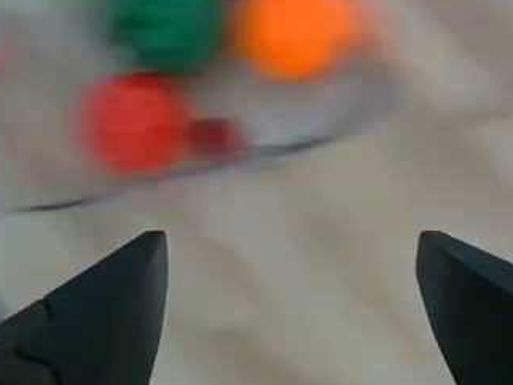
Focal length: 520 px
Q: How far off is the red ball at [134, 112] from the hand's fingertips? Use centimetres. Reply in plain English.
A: Measured from the fingertips, the red ball at [134, 112] is 16.7cm away.
